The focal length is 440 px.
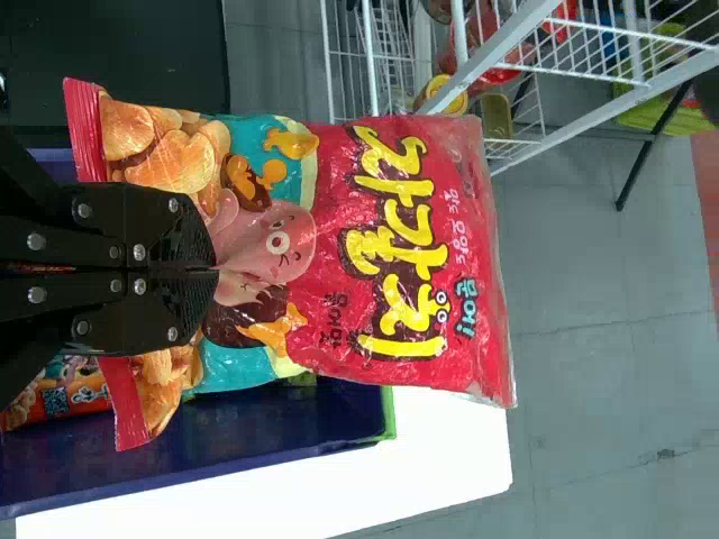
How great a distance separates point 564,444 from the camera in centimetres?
126.1

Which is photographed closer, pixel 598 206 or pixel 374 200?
pixel 374 200

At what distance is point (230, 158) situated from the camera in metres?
0.204

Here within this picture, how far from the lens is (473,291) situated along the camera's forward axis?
0.766 feet

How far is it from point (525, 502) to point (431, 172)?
1271mm

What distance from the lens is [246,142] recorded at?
0.692 ft

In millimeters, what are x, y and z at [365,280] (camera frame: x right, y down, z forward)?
(0, 6, 200)

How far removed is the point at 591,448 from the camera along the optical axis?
1.290m

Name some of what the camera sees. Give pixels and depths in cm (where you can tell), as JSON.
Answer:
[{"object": "purple crate", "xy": [281, 432]}, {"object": "snack bag", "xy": [393, 258], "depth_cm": 20.7}]

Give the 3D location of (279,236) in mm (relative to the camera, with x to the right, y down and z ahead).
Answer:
(-36, -13, 190)

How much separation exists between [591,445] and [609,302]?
1.403 ft

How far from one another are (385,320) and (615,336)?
4.506ft

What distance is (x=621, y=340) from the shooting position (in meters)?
1.349

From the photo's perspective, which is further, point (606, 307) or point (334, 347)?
point (606, 307)

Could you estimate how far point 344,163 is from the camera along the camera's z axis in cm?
21.3

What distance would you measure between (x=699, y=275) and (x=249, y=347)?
5.607ft

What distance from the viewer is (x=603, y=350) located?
1.326 meters
